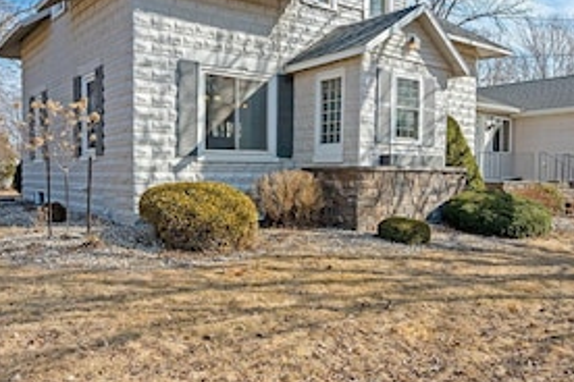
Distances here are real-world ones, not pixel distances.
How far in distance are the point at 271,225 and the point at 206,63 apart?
10.5 feet

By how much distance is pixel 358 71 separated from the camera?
1001cm

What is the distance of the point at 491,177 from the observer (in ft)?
64.5

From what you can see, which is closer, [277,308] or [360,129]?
[277,308]

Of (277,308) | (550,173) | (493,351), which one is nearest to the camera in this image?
(493,351)

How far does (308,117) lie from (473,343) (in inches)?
281

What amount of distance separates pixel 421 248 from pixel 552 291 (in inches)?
97.1

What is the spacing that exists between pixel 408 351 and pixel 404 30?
25.8ft

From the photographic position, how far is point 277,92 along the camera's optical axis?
36.3 feet

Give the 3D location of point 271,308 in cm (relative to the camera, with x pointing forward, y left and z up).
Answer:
(515, 15, -108)

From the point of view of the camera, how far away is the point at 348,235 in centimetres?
922

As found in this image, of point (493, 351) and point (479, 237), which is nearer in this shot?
point (493, 351)

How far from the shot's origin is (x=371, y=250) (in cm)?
799

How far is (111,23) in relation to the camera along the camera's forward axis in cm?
1019

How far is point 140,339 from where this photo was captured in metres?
4.31

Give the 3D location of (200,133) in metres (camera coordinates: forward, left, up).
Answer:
(10.04, 1.57, 1.04)

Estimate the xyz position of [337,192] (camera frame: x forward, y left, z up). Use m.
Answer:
(10.08, -0.91, -0.01)

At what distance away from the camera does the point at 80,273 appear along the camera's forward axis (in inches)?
250

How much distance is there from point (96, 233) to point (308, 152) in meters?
4.38

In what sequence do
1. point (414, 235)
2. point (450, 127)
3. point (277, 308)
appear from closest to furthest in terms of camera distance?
point (277, 308) < point (414, 235) < point (450, 127)

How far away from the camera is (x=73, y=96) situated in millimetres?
12217

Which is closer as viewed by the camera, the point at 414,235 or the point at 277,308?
the point at 277,308

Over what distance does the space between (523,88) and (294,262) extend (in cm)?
1917
